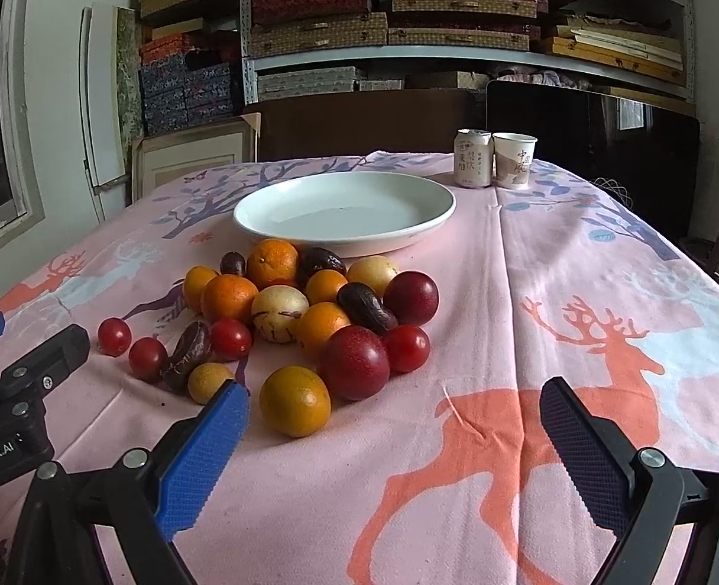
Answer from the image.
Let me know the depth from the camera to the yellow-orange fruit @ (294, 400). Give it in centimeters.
16.8 cm.
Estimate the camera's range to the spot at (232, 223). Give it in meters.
0.467 m.
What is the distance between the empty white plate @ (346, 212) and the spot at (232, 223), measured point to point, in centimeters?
15.8 cm.
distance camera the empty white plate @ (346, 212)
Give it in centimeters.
45.3 cm.
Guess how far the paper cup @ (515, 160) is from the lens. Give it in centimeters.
49.8 cm.
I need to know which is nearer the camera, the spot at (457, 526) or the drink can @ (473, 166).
The spot at (457, 526).
